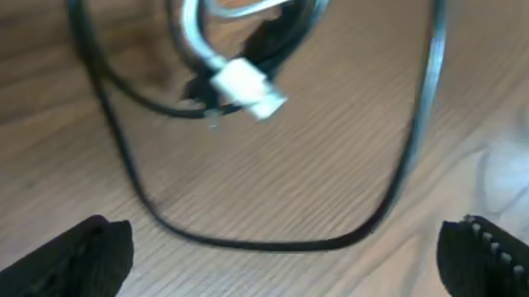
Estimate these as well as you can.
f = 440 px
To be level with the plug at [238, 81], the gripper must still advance 0.077 meters.
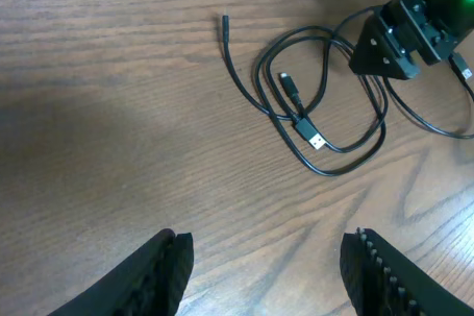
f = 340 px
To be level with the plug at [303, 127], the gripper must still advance 0.234 meters.
